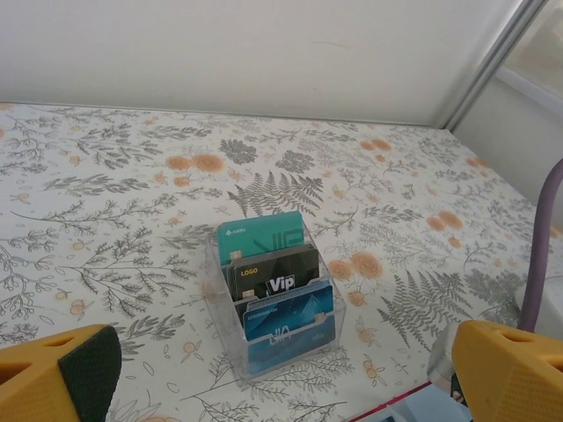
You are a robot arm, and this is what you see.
Operator: Which side should the thin credit card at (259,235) be moved toward, right or left in this photo, to come in line with the gripper?
Robot: Right
Operator: The card holder at (280,338) stays where it is. Does the thin credit card need to move up or down in the image to get there?
Robot: Down
